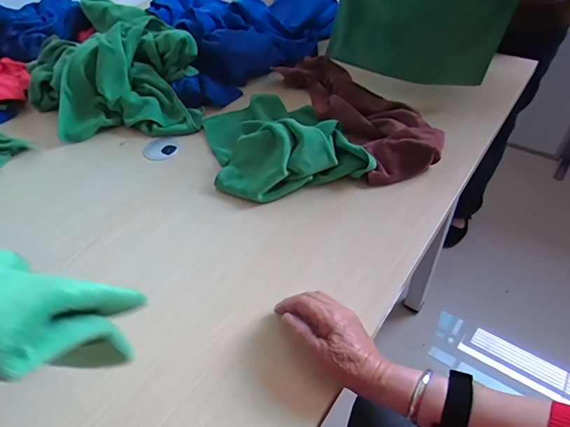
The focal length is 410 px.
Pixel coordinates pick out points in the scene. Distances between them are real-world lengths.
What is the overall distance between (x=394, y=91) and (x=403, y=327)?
2.792 feet

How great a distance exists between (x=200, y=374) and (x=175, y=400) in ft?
0.118

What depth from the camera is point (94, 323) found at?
297mm

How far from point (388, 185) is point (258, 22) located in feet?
1.926

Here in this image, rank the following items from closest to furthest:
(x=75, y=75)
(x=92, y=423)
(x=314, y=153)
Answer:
(x=92, y=423) → (x=314, y=153) → (x=75, y=75)

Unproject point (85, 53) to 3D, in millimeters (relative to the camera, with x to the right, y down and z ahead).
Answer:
(-395, -317, 803)

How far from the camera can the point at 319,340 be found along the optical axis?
426 millimetres

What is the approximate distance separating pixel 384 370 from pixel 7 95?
3.103 feet

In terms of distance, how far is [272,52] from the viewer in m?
0.960

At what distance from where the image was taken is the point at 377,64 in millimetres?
898

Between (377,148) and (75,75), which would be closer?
(377,148)

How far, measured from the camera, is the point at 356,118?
2.525 ft

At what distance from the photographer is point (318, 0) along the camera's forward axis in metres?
1.089

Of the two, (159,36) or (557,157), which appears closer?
(159,36)

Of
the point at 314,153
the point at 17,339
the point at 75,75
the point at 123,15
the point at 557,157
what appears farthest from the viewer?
the point at 557,157

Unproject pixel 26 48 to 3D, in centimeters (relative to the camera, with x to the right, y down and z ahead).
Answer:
(-67.6, -43.2, 106.2)

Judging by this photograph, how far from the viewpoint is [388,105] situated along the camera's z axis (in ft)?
2.565

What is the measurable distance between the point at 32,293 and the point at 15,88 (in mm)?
869

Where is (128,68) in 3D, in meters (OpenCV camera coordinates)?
(-0.317, -0.293, 0.822)

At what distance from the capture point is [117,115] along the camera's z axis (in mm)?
820

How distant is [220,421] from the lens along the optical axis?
0.427 metres

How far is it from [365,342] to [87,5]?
1147mm

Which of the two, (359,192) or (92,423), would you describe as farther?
(359,192)
